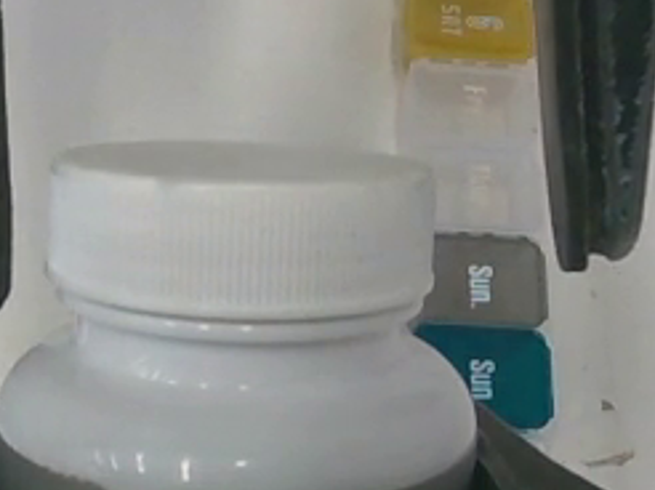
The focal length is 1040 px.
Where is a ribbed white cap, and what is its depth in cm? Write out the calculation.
Position in the image: (166, 230)
Endpoints: (52, 227), (432, 237)
Span in the image = sqrt((432 - 52)**2 + (237 - 227)**2) = 380 px
Physical span ~ 3.6 cm
Depth = focal length * physical span / span in the image = 1040 * 3.6 / 380 = 9.9 cm
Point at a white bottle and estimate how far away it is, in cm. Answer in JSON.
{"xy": [235, 456], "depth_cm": 9.0}
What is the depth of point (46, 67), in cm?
33.5
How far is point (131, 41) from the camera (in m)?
0.341
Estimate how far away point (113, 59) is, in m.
0.338
